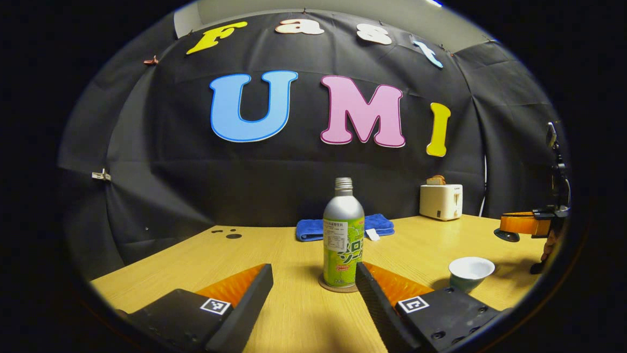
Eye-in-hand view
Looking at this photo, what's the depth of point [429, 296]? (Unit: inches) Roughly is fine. about 2 inches
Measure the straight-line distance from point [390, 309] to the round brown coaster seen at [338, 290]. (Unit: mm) about 194 millimetres
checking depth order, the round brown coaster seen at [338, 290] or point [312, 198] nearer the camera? the round brown coaster seen at [338, 290]
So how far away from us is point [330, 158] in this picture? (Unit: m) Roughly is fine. about 0.59 metres
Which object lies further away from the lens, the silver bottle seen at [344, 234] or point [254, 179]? point [254, 179]
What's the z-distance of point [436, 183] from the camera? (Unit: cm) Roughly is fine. about 63 centimetres
